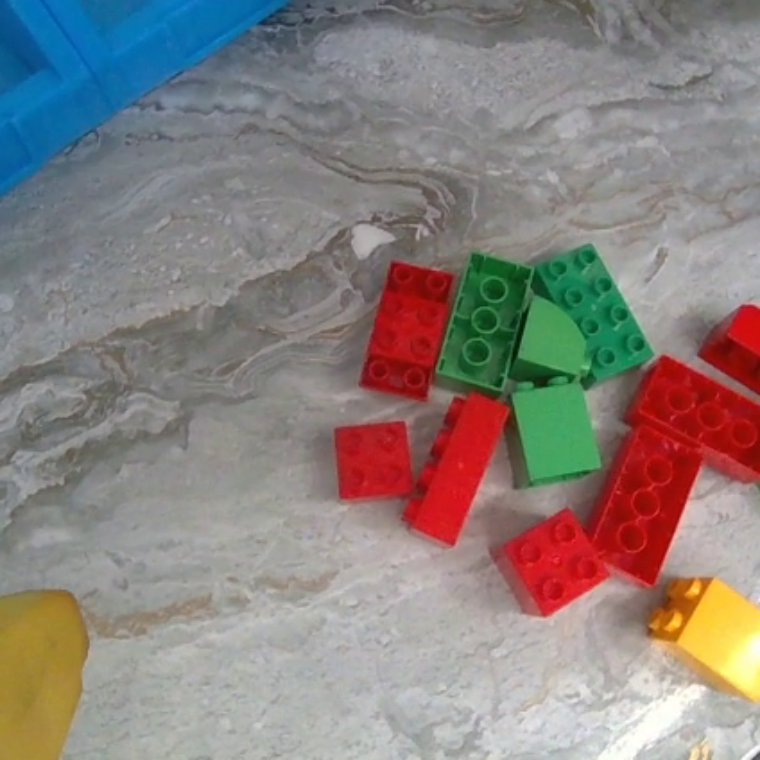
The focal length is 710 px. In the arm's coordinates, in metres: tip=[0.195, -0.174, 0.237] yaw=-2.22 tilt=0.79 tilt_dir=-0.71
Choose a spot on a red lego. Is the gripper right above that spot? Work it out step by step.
Red lego: at (753, 348)
Going straight down, the gripper lands at: (399, 620)
Gap right in the image ≈ 0.159 m
Gap up in the image ≈ 0.117 m
Image right, in the arm's axes = (cos(yaw), sin(yaw)) = (cos(-2.22), sin(-2.22)) = (-0.605, -0.797)
Image up, in the arm's axes = (-sin(yaw), cos(yaw)) = (0.797, -0.605)
Move = gap right × image right + gap up × image up = 0.159 × (-0.605, -0.797) + 0.117 × (0.797, -0.605) = (-0.003, -0.198) m
Target = tip + move = (0.195, -0.174) + (-0.003, -0.198) = (0.192, -0.372) m
Length of the move = √((-0.003)² + (-0.198)²) = 0.198 m
Lined up (within 0.02 m)? 0.198 ≥ 0.02, so no
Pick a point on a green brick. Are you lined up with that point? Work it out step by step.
Green brick: at (493, 294)
Going straight down, the gripper lands at: (399, 620)
Gap right in the image ≈ 0.044 m
Gap up in the image ≈ 0.149 m
Image right, in the arm's axes = (cos(yaw), sin(yaw)) = (cos(-2.22), sin(-2.22)) = (-0.605, -0.797)
Image up, in the arm's axes = (-sin(yaw), cos(yaw)) = (0.797, -0.605)
Move = gap right × image right + gap up × image up = 0.044 × (-0.605, -0.797) + 0.149 × (0.797, -0.605) = (0.092, -0.125) m
Target = tip + move = (0.195, -0.174) + (0.092, -0.125) = (0.287, -0.299) m
Length of the move = √(0.092² + (-0.125)²) = 0.155 m
Lined up (within 0.02 m)? 0.155 ≥ 0.02, so no
